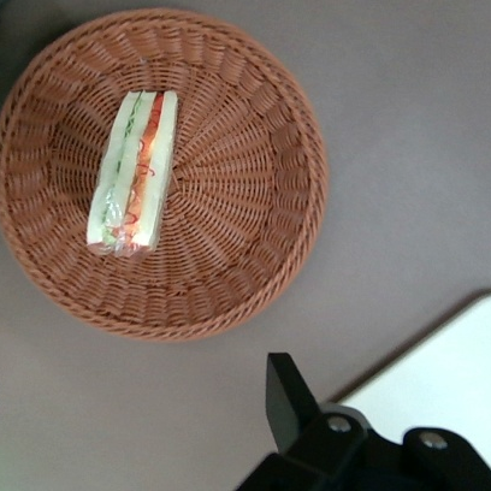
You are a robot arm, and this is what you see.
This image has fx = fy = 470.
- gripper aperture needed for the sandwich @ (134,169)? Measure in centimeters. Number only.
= 5.5
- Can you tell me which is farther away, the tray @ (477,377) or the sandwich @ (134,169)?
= tray
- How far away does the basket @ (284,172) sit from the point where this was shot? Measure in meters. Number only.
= 0.426
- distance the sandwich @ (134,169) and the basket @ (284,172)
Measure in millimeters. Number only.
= 142
